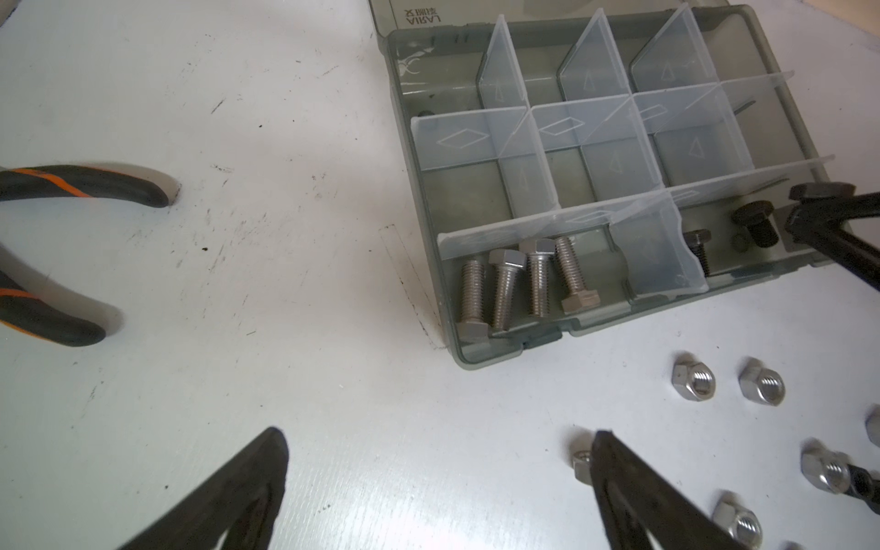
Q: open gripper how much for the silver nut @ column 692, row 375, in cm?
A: 2.9 centimetres.
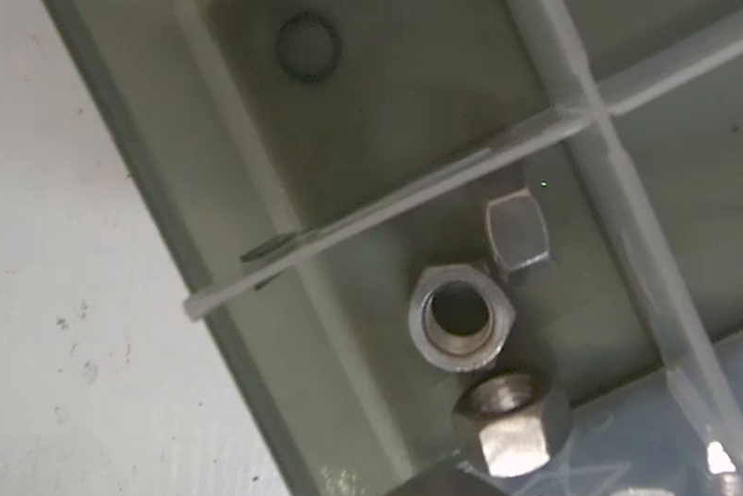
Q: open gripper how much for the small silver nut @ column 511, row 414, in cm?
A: 2.6 centimetres.
